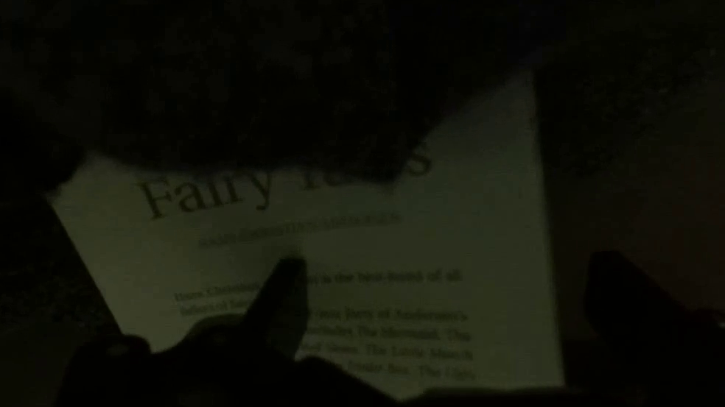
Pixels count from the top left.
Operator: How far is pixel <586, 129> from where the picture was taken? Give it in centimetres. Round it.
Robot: 16
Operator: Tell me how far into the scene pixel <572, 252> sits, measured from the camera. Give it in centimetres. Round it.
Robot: 20
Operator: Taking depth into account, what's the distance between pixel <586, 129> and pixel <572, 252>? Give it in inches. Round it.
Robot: 2
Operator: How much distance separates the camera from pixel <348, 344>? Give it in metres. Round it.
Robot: 0.15
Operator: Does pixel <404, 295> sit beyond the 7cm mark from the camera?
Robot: Yes.
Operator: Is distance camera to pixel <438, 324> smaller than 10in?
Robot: Yes.
